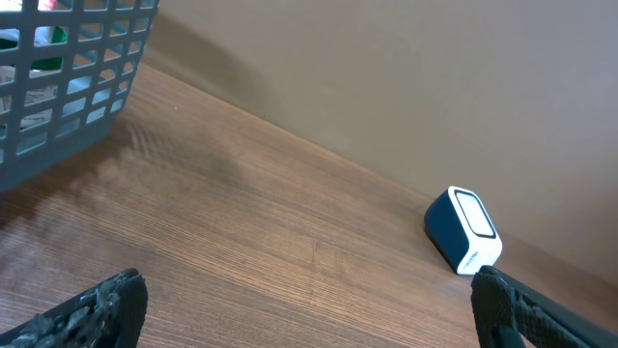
Question: How far is the basket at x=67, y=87 from where the fingertips are (mm)? Answer in a sentence.
Answer: That's about 259 mm.

Question: Left of the end effector or right of it, where's the scanner? Tell me briefly.
Answer: Going by the photo, right.

Question: In gripper-forward terms, how far away is the scanner from the tips (mm)? Tell me briefly.
Answer: Still 312 mm.

